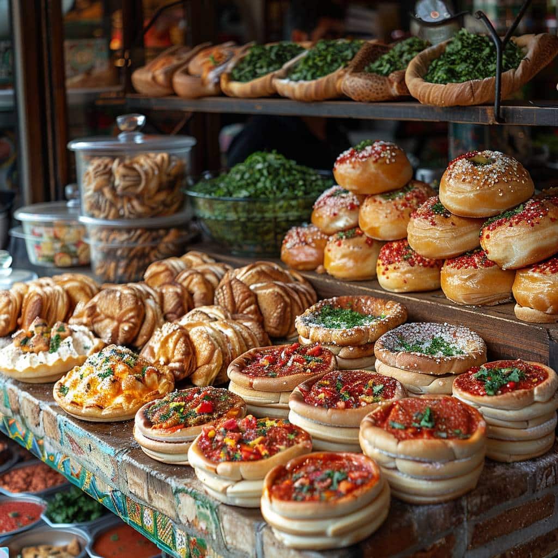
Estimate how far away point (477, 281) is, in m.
2.70
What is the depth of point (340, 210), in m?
3.27
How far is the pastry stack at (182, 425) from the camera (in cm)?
230.3
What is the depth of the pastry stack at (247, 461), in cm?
202.7
